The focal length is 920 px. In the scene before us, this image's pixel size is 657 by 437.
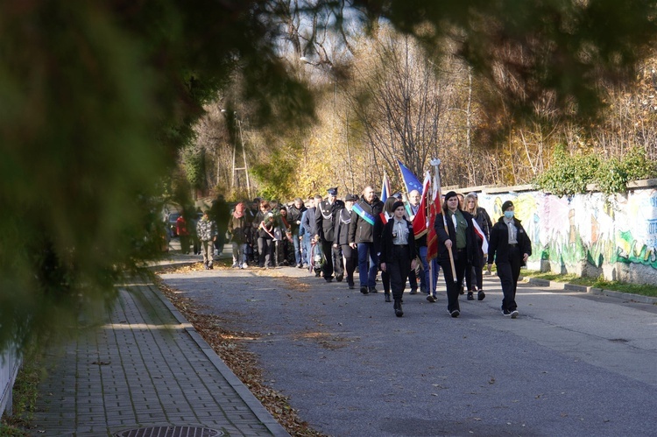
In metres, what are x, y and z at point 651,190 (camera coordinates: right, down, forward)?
(6.67, -0.58, 19.03)

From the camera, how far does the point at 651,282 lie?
62.3 feet

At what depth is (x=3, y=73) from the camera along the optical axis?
163cm

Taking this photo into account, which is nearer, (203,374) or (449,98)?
(449,98)

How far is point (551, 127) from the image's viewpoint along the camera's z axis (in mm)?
2906

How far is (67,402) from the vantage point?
7820 mm

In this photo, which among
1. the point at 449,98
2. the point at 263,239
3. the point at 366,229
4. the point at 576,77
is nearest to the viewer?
the point at 576,77

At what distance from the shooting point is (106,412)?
7.43m

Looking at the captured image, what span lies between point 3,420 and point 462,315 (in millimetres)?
8983

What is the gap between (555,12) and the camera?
8.03 ft

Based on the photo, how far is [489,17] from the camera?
7.97 ft

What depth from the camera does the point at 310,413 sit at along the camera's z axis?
25.7ft

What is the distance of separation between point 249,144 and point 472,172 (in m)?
2.55

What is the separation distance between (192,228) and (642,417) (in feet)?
19.6

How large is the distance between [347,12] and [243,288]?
18515mm

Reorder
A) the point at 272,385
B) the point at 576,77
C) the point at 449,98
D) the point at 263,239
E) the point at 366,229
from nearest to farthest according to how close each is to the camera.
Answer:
the point at 576,77 < the point at 449,98 < the point at 272,385 < the point at 366,229 < the point at 263,239

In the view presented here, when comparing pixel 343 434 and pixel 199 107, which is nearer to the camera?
pixel 199 107

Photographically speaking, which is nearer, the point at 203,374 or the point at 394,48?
the point at 394,48

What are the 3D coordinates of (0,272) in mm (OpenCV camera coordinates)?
(-741, 123, 2082)

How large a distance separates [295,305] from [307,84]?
14.1m

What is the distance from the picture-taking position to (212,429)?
6.78 m

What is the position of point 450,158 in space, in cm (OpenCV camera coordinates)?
(85, -42, 643)

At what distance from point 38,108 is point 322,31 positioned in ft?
4.57
